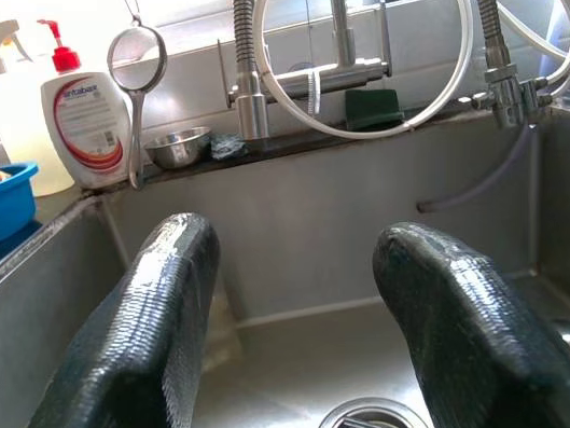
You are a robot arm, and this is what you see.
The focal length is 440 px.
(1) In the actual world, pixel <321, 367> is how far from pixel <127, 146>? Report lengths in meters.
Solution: About 0.344 m.
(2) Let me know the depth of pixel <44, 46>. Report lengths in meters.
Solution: About 0.482 m.
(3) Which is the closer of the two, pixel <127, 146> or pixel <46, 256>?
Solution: Pixel <46, 256>.
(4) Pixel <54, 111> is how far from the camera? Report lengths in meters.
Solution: About 0.474 m.
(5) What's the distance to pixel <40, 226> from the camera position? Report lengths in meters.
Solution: About 0.421 m.
